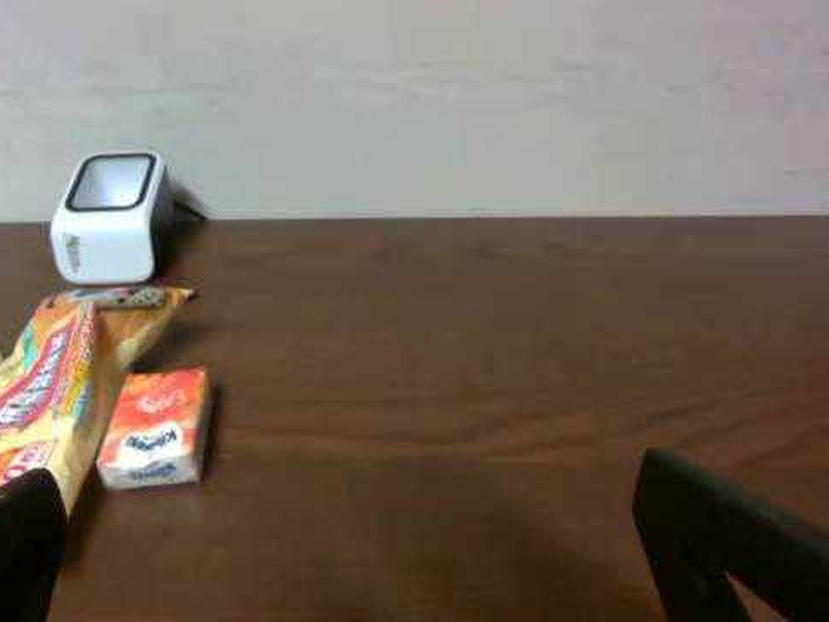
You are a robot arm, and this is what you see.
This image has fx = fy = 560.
### Camera view: the yellow snack bag at [33, 424] left or right of the gripper? Tell me briefly.
Left, as far as I can tell.

### find the forward offset of the yellow snack bag at [33, 424] from the fingertips along the approach axis
Tell me briefly.
Estimated 0.171 meters.

### In gripper-forward terms, how far away is the white barcode scanner at [113, 216] from the tips? Answer in a sentence.
I'd say 0.397 meters.

### From the tips of the fingers, how far forward along the approach axis is the orange box at [152, 451]? Tell me briefly.
Approx. 0.163 meters.

### Is the white barcode scanner at [113, 216] left or right of the robot hand? Tell me briefly.
left

